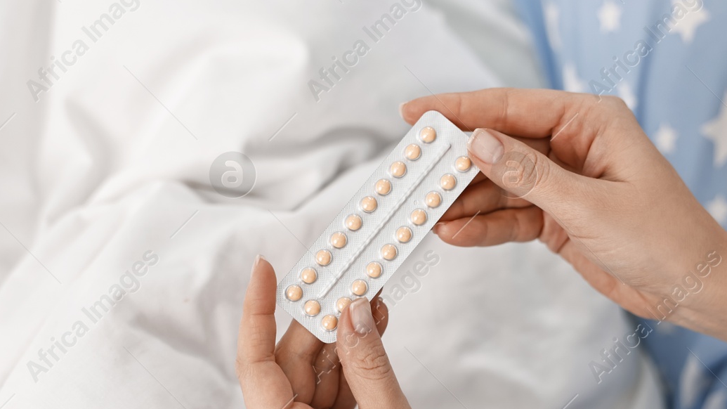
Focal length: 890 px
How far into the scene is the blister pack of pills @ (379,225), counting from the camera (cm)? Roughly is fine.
34

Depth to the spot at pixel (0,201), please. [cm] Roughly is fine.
40

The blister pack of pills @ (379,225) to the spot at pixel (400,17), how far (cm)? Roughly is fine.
13

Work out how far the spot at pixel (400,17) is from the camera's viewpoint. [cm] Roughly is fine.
42

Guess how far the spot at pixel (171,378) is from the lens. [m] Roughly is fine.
0.35

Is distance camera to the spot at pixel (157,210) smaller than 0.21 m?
no

